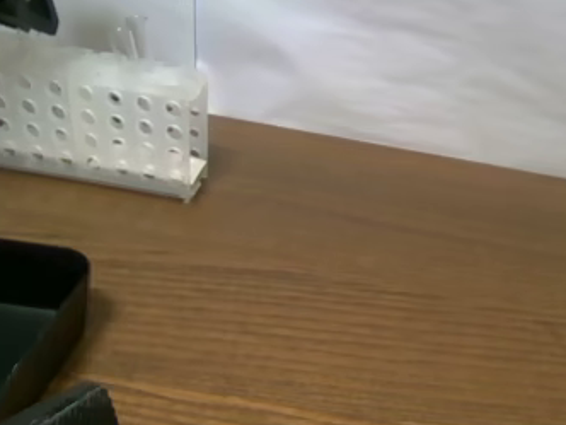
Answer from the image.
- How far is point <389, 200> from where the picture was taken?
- 517 millimeters
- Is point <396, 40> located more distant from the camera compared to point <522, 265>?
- yep
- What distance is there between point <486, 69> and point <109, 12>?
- 389 millimeters
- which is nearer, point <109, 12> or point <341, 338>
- point <341, 338>
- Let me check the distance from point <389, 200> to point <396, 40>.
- 174 millimeters
